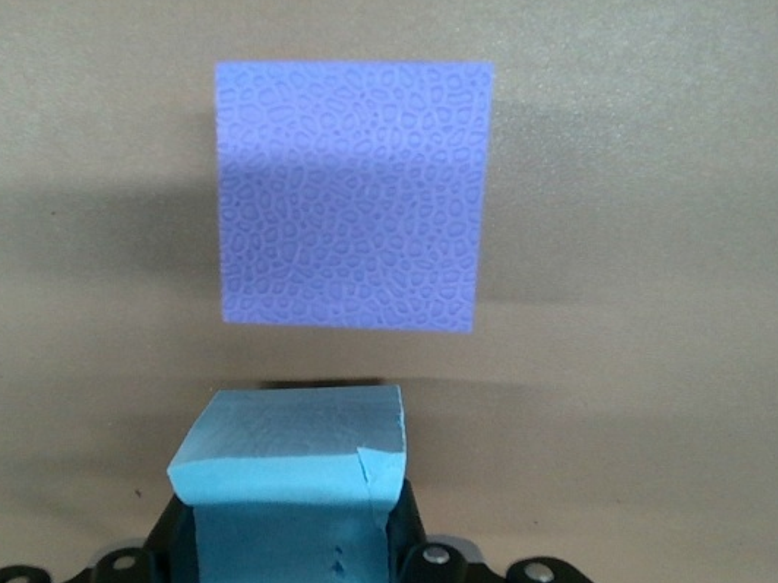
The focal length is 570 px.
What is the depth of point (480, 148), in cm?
12.0
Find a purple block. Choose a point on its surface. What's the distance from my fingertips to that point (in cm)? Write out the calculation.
Where the fingertips would meet: pixel (296, 519), depth ≈ 16.4 cm
Purple block: pixel (354, 161), depth ≈ 12.4 cm
Forward = object depth - fingertip depth = 12.4 - 16.4 = -4.0 cm
Right of the fingertips ≈ 1.5 cm
Down from the fingertips ≈ -9.3 cm
Distance = sqrt(forward^2 + right^2 + down^2) = sqrt((-4.0)^2 + 1.5^2 + (-9.3)^2) = 10.2 cm
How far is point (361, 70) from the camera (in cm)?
11.7
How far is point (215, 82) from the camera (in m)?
0.177
